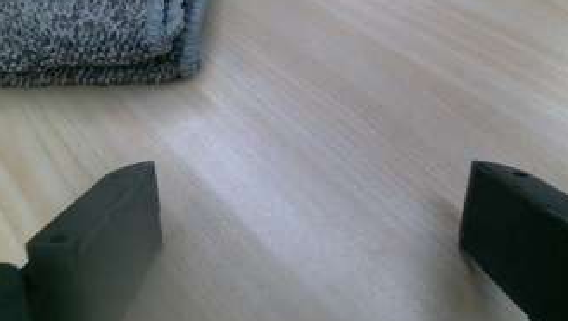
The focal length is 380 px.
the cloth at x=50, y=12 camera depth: 0.111 m
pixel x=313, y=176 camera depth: 0.110 m
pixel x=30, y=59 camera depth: 0.110 m
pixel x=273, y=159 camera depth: 0.113 m
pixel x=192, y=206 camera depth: 0.105 m
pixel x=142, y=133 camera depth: 0.116 m
